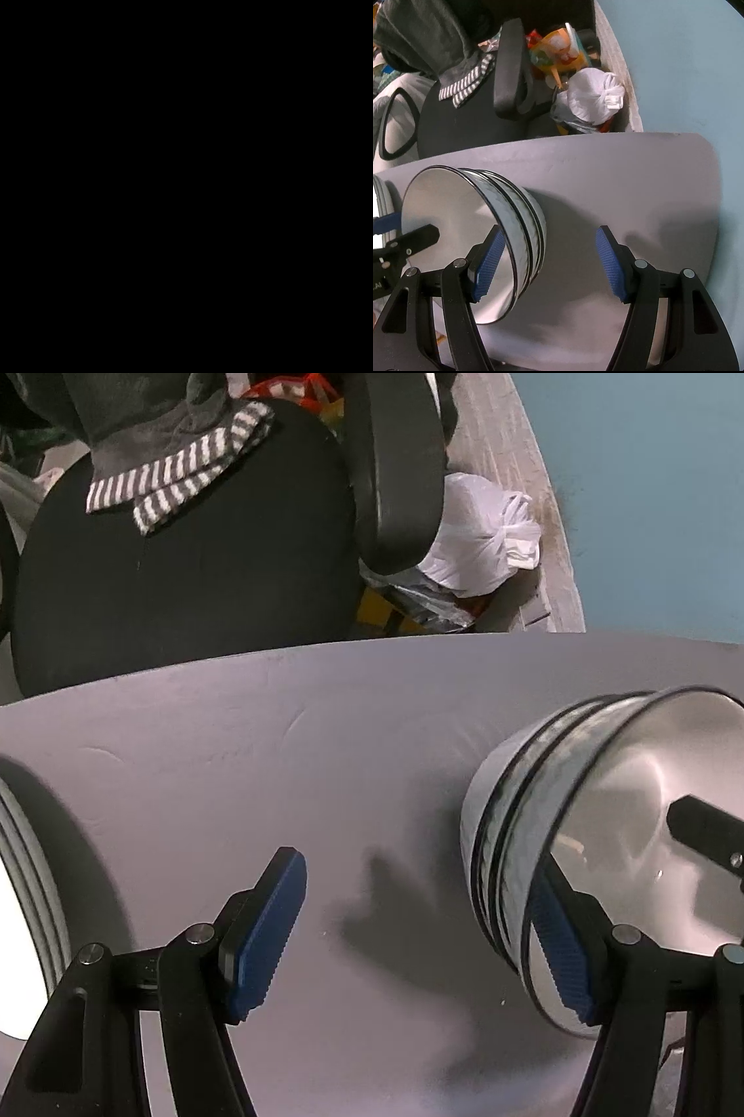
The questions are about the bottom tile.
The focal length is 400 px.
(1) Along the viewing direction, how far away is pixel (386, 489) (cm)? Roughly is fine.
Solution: About 23 centimeters.
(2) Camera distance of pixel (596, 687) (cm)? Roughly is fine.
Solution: It's about 18 centimeters away.
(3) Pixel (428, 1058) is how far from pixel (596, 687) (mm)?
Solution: I'd say 230 millimeters.
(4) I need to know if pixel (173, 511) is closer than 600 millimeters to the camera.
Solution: Yes
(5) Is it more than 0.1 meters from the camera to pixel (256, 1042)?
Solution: Yes
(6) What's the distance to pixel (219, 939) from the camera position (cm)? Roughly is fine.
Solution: 8 centimeters from the camera.
